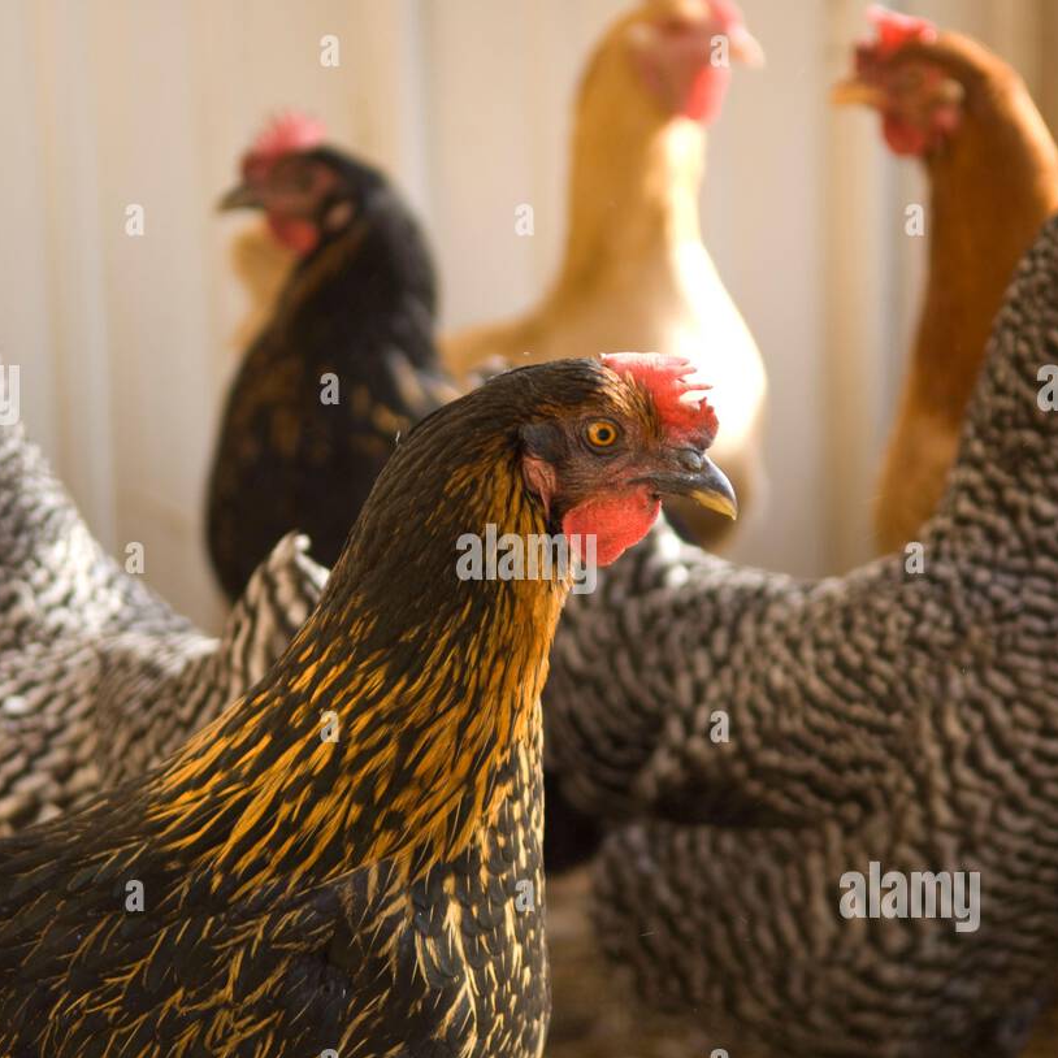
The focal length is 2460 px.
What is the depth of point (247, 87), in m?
0.875
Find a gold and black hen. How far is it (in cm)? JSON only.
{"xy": [322, 354], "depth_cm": 89.4}
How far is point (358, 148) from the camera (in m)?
0.898
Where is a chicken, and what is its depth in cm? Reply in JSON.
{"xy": [933, 681], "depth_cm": 81.0}
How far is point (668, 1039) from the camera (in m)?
0.864
